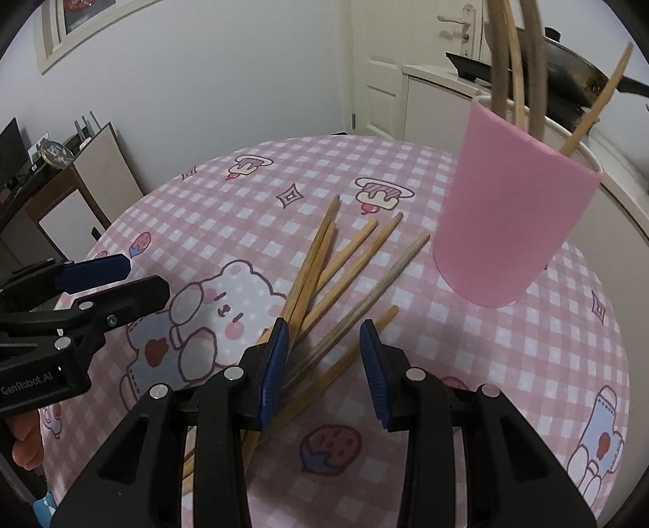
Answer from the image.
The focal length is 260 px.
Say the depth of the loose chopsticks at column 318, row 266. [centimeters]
16.4 cm

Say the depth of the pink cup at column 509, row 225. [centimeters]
9.5 cm

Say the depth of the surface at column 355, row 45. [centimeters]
103.3 cm

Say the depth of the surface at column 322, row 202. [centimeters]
21.0 cm

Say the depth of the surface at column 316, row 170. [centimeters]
24.2 cm

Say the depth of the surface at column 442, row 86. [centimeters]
33.3 cm

